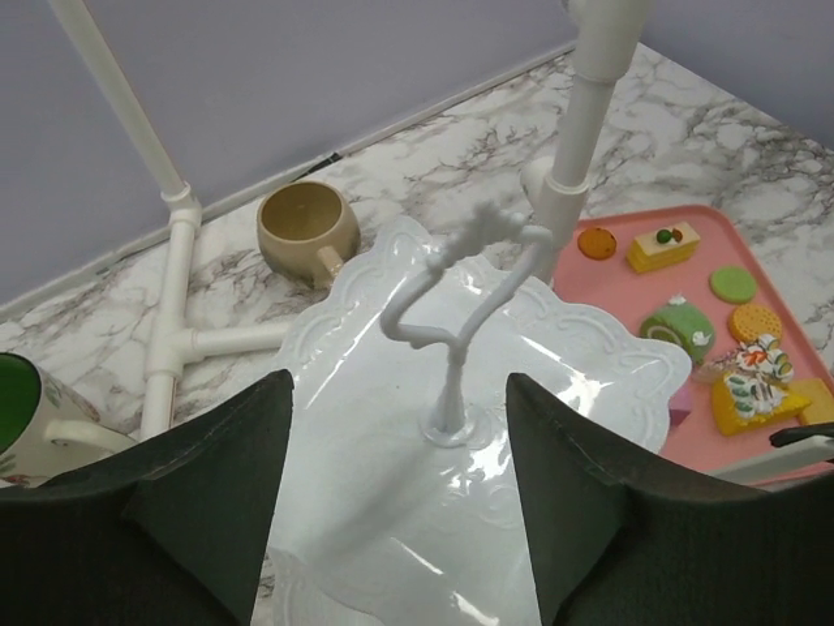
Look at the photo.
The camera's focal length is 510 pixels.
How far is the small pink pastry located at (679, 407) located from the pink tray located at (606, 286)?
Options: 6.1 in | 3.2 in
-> 6.1 in
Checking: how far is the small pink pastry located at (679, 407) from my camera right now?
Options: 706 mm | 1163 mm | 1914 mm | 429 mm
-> 429 mm
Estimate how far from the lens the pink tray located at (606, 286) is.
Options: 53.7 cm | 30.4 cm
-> 53.7 cm
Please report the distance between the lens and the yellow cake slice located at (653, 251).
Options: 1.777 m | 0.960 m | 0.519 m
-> 0.519 m
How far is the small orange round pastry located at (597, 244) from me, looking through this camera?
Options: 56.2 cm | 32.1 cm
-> 56.2 cm
